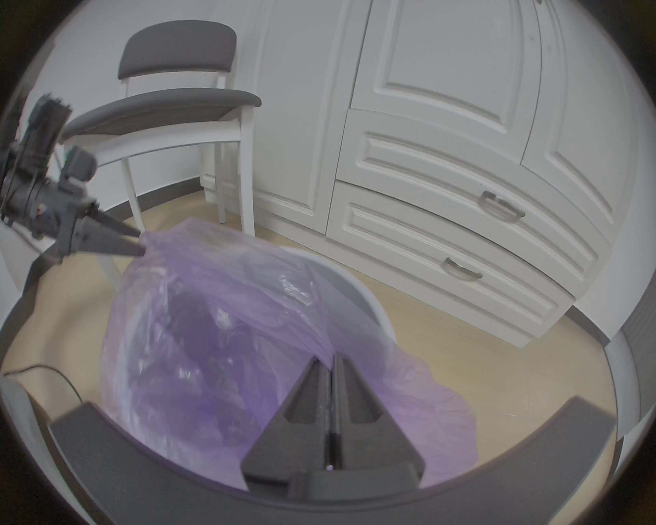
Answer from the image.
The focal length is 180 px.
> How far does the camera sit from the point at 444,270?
420 mm
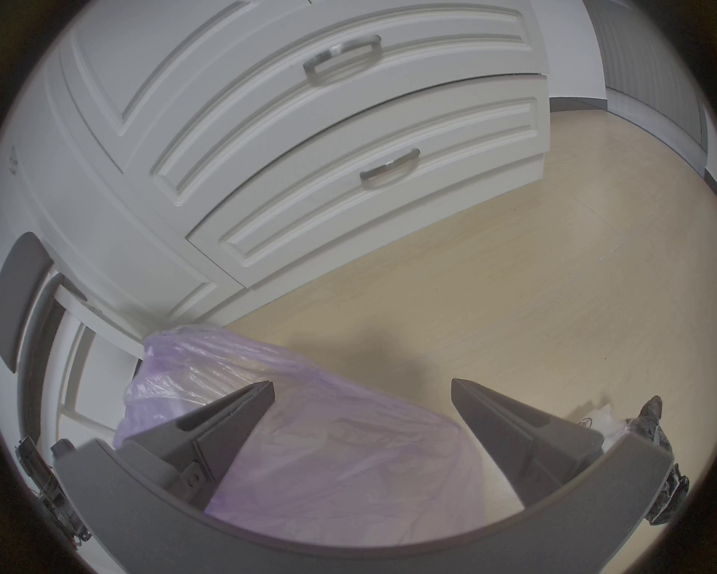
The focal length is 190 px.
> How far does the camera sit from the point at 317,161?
267 mm
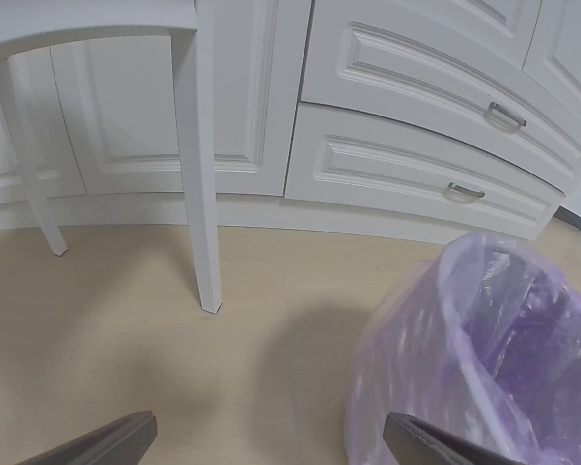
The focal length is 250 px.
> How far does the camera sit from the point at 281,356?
327 mm
